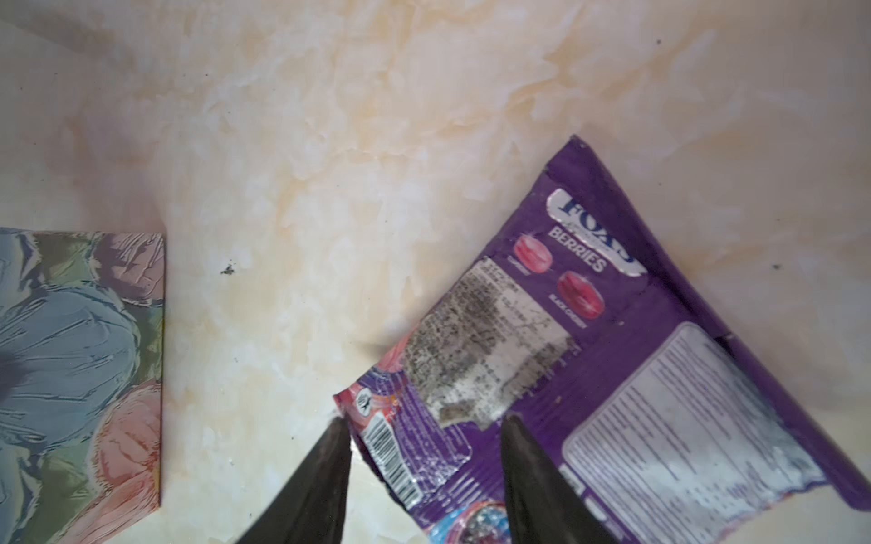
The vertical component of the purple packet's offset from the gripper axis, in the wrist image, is 14 mm up.
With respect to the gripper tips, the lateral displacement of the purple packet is 56 mm right.
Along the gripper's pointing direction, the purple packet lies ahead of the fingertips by 26 mm.
